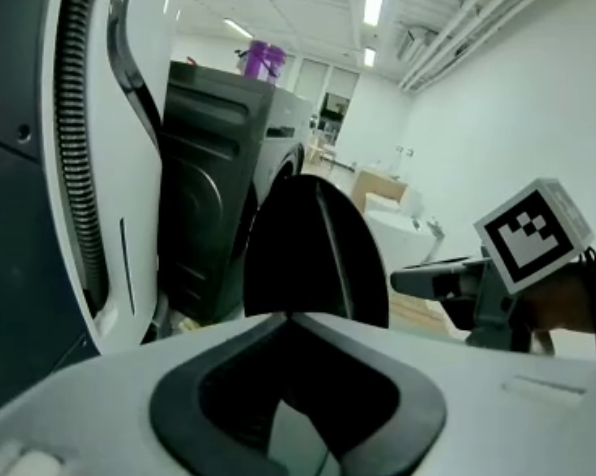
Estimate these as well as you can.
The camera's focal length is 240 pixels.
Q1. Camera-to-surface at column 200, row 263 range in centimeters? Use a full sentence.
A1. In camera coordinates, the surface at column 200, row 263 has a depth of 73 centimetres.

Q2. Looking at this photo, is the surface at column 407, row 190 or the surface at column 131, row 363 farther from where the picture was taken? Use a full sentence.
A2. Between the surface at column 407, row 190 and the surface at column 131, row 363, the one lying at greater depth is the surface at column 407, row 190.

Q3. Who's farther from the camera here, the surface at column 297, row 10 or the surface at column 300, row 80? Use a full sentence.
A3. In this photo, of the surface at column 297, row 10 and the surface at column 300, row 80, the more distant one is the surface at column 300, row 80.

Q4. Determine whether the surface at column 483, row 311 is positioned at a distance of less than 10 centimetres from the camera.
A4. No

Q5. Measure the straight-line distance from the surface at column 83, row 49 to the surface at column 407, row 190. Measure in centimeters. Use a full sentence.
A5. The surface at column 83, row 49 and the surface at column 407, row 190 are 318 centimetres apart.

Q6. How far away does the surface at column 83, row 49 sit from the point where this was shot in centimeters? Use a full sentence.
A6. The surface at column 83, row 49 lies at roughly 14 centimetres from the camera.

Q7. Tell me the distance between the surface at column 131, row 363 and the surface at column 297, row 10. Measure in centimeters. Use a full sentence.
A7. Measured point to point, the surface at column 131, row 363 and the surface at column 297, row 10 are 492 centimetres apart.

